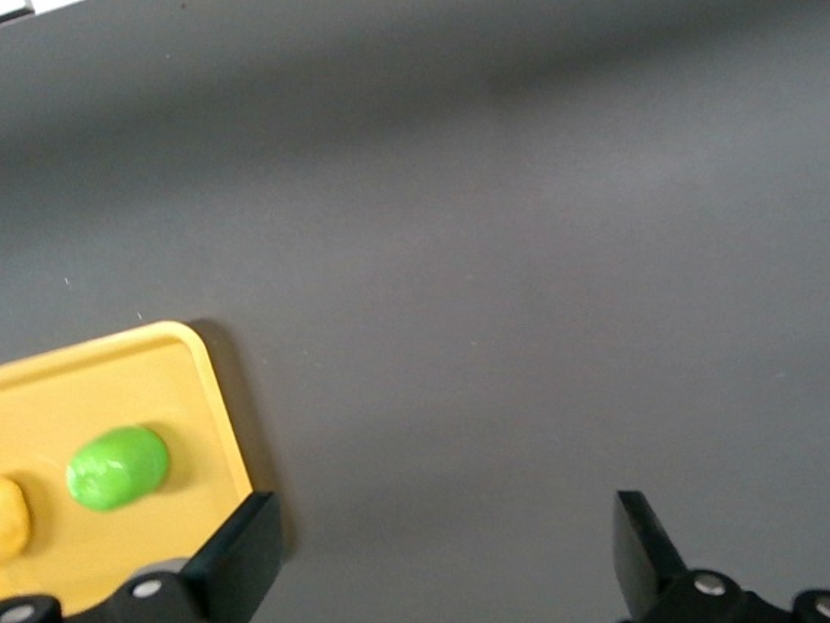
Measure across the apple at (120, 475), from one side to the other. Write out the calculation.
Physical size ≈ 6.7 cm
Opposite edges: (101, 436), (133, 500)
Size in the image = √((133 - 101)² + (500 - 436)²) = 72 px
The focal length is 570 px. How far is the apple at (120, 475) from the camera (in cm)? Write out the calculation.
Depth = focal length × physical size / size in the image = 570 × 6.7 / 72 = 53.0 cm
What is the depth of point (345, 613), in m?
0.584
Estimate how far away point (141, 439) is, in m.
0.541
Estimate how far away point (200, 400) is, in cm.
56.4
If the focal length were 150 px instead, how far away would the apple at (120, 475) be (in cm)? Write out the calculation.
Depth = focal length × physical size / size in the image = 150 × 6.7 / 72 = 14.0 cm
